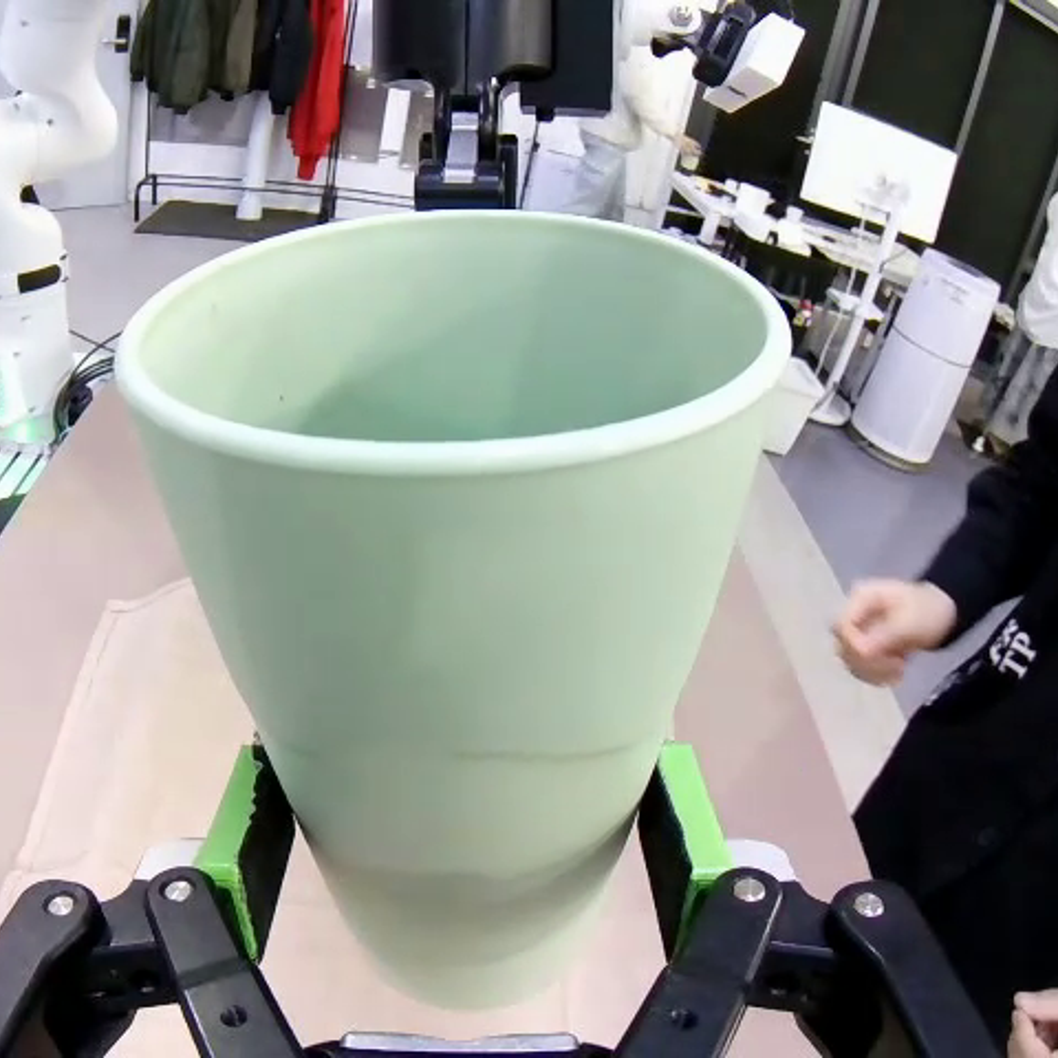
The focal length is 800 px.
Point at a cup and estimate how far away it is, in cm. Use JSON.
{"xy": [457, 532], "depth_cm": 6.3}
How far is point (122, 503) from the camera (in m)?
0.575
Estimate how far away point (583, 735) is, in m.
0.087
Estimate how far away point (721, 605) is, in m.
0.595
